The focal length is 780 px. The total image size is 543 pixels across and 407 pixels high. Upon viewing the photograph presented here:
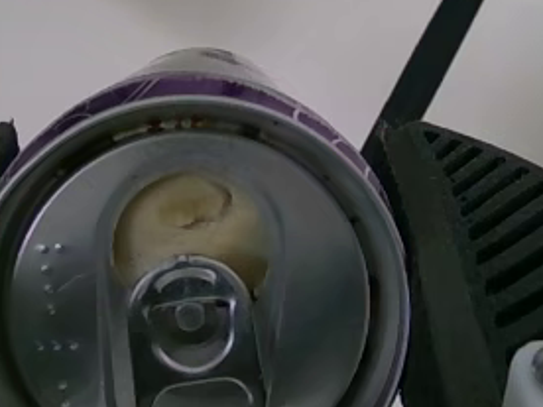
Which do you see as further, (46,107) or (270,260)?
(46,107)

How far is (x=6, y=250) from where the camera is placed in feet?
0.312

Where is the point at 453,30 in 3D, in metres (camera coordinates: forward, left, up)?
(0.369, -0.088, 0.084)

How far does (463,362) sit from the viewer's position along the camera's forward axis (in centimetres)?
7.6

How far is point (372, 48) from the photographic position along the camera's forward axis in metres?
0.361

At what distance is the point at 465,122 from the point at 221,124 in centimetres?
29.8

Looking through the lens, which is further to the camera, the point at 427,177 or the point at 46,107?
the point at 46,107

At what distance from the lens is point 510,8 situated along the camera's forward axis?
374 mm

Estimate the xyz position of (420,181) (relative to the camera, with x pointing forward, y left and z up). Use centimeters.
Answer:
(10.3, -1.9, 0.3)

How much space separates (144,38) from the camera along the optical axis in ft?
1.111

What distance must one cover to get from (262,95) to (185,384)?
0.117ft

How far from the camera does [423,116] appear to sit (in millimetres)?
369

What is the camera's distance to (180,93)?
93mm

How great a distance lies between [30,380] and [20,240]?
0.017 m

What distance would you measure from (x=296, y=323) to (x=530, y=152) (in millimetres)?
311

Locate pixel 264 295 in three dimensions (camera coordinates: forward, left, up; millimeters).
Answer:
(98, 1, -11)

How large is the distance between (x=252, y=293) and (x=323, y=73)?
27.0cm

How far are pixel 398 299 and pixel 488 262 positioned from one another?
15 millimetres

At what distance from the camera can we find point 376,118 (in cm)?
36.4

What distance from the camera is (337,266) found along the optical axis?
9.8 centimetres
